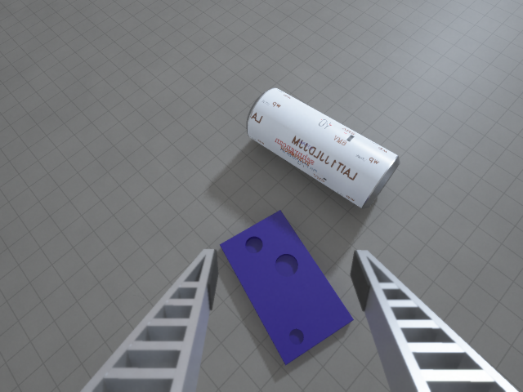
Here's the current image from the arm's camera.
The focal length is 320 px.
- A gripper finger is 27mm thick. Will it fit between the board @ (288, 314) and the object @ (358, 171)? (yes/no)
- yes
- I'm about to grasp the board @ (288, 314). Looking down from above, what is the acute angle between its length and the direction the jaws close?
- 59°
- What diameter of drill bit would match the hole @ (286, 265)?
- 19mm
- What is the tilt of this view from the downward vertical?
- 25°
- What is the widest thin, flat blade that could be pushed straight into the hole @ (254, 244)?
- 15mm
